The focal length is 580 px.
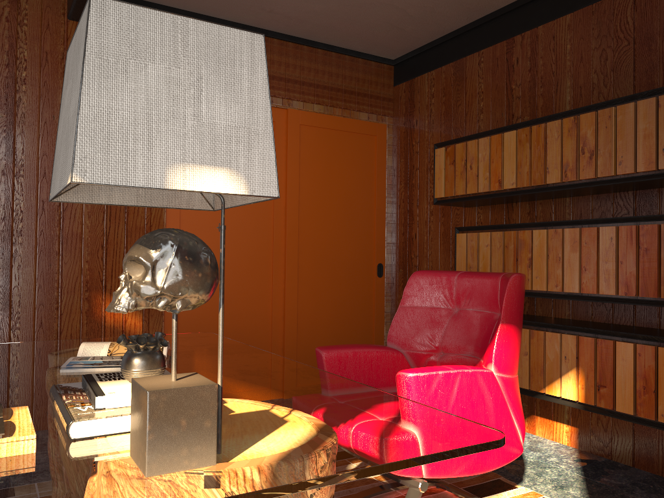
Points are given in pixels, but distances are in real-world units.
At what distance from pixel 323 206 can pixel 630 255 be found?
7.30 feet

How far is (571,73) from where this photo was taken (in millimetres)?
3162

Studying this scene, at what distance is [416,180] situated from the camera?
428 centimetres

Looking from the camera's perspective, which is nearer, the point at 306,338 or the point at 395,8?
the point at 395,8

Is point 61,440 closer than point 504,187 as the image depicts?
Yes

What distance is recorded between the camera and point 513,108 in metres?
3.50

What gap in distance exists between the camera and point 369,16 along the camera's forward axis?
373cm

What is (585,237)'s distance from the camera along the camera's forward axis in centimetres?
271

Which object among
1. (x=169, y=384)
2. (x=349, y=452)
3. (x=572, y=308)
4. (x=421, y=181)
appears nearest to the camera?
(x=169, y=384)

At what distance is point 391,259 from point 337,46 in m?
1.66

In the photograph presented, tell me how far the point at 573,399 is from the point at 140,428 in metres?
2.35

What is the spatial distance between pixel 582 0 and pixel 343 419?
2838mm

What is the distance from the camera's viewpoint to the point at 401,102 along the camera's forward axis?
4.47 metres

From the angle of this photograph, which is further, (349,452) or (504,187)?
(504,187)

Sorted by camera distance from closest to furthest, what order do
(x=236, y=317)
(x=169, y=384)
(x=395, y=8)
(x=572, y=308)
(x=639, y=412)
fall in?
(x=169, y=384) → (x=639, y=412) → (x=572, y=308) → (x=395, y=8) → (x=236, y=317)

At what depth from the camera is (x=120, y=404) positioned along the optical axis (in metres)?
1.22

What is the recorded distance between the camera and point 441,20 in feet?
12.4

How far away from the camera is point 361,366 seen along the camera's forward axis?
224cm

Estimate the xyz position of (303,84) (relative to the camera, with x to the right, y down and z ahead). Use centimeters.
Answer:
(-20, -118, 413)

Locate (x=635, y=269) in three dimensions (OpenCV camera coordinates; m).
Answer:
(1.32, 0.09, 2.50)

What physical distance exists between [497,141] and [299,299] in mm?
1766

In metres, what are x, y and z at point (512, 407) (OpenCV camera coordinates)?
(0.61, 0.54, 1.95)

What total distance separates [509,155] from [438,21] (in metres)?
1.23
